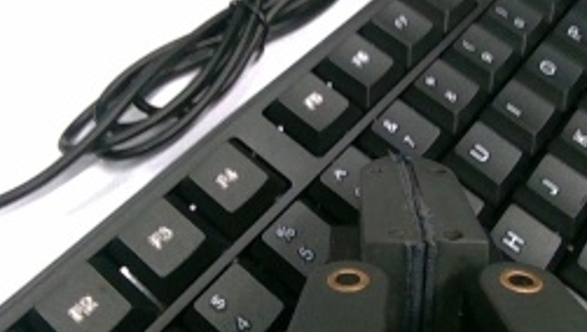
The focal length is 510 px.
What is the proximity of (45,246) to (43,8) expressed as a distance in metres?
0.085

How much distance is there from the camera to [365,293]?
0.064 meters

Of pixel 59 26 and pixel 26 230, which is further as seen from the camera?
pixel 59 26

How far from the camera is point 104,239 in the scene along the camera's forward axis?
0.364ft

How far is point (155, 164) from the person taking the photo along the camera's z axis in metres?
0.143

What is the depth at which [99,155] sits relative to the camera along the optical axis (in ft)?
0.466

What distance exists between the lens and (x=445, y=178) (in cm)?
9.1

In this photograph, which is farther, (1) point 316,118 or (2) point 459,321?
(1) point 316,118

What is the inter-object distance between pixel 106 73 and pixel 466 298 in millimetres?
129

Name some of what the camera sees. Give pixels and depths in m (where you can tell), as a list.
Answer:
- coiled cable (225, 31)
- keys (518, 115): 0.127 m

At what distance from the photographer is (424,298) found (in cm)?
7.5

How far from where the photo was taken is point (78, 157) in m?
0.136

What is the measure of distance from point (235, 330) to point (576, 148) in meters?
0.094

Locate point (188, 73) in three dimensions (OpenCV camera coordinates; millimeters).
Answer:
(-31, -28, 157)

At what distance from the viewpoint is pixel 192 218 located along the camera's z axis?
114 mm

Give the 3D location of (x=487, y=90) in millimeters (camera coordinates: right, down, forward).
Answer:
(53, -21, 134)

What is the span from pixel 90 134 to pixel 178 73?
33 millimetres

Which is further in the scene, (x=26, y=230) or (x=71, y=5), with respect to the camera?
(x=71, y=5)
